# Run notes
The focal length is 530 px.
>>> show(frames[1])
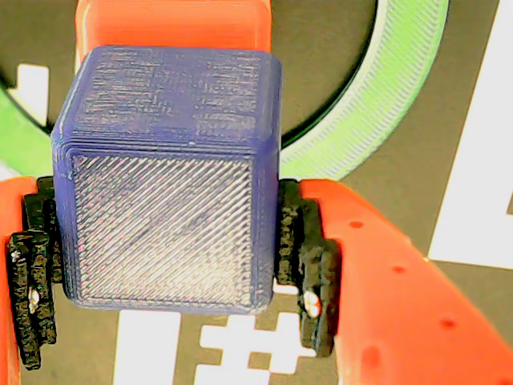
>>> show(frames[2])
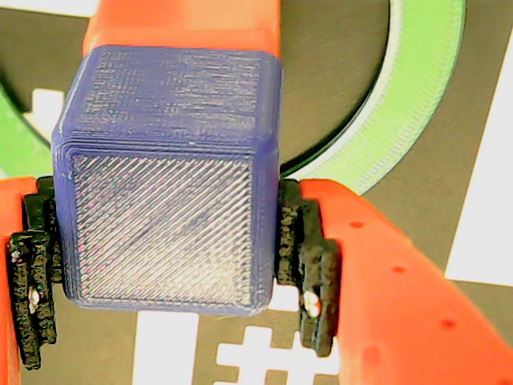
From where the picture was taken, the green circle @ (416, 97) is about 8.1 centimeters away.
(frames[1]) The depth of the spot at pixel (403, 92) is 8.2 centimeters.
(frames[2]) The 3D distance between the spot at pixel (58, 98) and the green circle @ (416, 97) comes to 5.7 centimeters.
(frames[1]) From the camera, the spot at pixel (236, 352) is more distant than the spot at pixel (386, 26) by 3.0 centimeters.
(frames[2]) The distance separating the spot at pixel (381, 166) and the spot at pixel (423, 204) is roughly 1.1 centimeters.
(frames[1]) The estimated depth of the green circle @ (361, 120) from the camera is 8.3 centimeters.
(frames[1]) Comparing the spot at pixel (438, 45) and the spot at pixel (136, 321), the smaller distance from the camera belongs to the spot at pixel (438, 45).
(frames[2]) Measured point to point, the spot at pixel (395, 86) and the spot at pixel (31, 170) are 6.1 centimeters apart.
